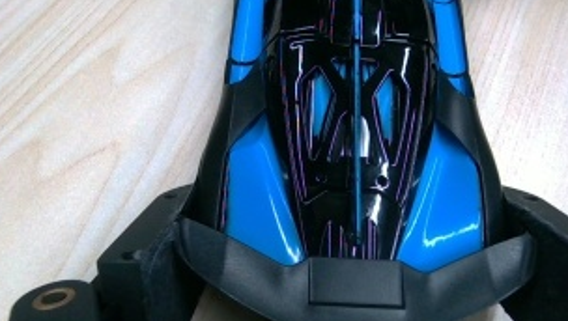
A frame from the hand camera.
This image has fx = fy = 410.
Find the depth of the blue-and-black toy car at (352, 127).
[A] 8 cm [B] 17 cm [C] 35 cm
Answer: [A] 8 cm
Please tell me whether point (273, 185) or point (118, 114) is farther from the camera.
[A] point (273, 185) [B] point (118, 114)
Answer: [B] point (118, 114)
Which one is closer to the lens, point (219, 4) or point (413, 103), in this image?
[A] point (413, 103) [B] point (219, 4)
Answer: [A] point (413, 103)
